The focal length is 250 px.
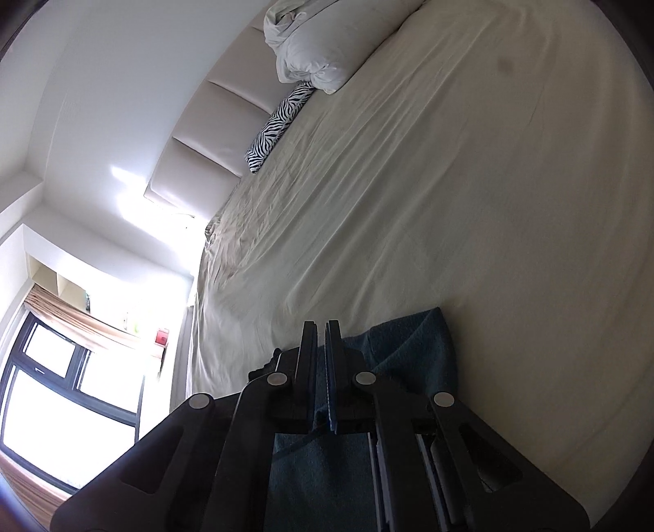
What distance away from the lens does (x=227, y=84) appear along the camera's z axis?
123.5 centimetres

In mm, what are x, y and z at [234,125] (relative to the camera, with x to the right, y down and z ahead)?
(-555, -899, 1413)

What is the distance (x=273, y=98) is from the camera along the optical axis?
1328mm

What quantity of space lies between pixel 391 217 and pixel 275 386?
0.290 m

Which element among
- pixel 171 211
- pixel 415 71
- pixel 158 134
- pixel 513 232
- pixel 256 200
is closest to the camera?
pixel 513 232

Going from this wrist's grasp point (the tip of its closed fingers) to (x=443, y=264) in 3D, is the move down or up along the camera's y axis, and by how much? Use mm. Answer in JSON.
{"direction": "up", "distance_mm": 34}

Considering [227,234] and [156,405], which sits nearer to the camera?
[227,234]

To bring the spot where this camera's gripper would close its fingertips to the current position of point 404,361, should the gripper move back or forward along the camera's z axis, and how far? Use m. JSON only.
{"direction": "forward", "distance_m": 0.094}

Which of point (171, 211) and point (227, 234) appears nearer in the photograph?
point (227, 234)

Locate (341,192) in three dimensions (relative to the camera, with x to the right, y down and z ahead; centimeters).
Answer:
(4.2, -13.1, 45.6)

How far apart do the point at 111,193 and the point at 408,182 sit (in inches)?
87.50

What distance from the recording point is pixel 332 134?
2.083 ft

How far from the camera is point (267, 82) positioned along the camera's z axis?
1261 mm

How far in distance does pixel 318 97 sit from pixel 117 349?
2.611 metres

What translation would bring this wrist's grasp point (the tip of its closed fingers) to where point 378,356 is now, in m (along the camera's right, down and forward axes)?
(0.062, 0.064, 0.124)

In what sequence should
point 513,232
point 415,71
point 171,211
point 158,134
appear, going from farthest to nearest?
point 171,211 → point 158,134 → point 415,71 → point 513,232

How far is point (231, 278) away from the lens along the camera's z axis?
2.731 ft

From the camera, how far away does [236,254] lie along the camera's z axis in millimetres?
940

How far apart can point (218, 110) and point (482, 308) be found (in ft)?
5.703

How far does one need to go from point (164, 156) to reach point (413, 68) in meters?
1.683

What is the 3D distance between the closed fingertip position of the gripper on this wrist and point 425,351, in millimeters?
133

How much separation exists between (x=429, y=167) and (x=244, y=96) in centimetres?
151.1

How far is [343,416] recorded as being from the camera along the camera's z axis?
6.5 cm

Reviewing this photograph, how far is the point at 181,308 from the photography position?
6.401 ft

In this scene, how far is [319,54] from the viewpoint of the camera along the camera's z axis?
2.083 ft

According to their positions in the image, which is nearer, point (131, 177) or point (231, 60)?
point (231, 60)

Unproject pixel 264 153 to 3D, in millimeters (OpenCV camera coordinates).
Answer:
(-306, -607, 1291)
